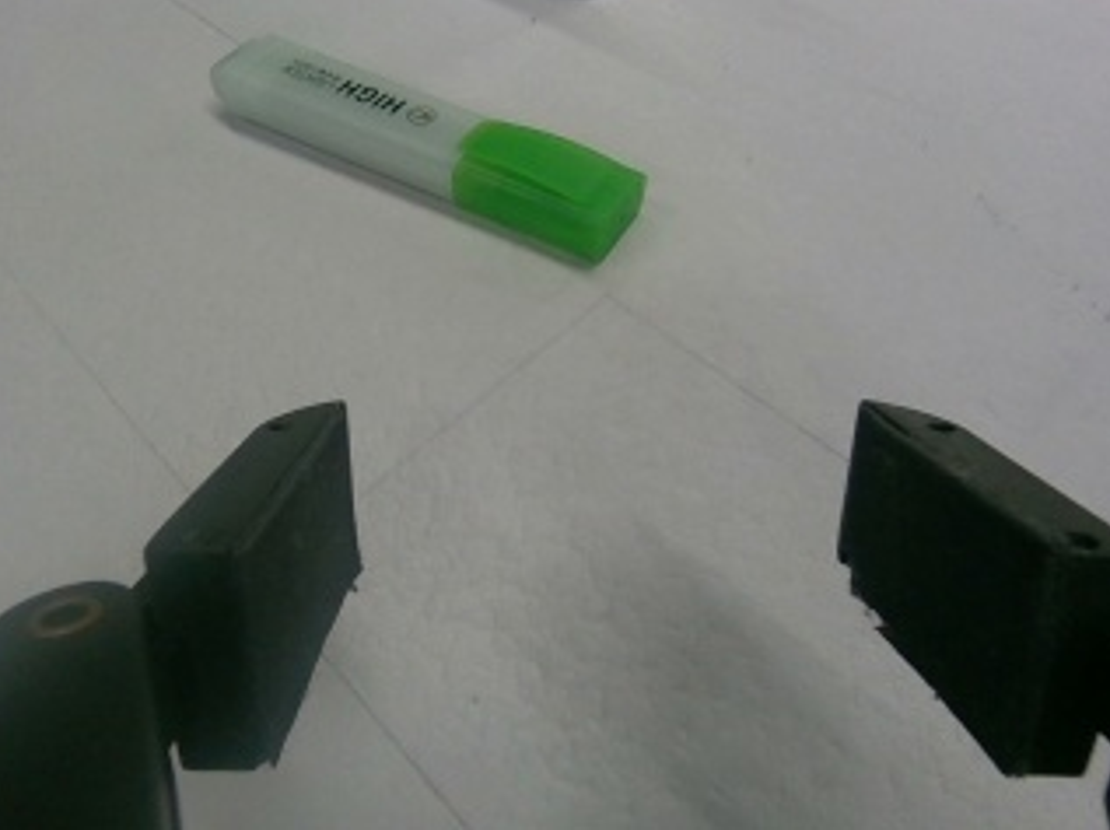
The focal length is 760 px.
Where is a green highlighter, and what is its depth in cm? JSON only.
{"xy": [530, 180], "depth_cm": 17.2}
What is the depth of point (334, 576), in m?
0.092
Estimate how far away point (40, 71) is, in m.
0.225
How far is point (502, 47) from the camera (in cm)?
22.8
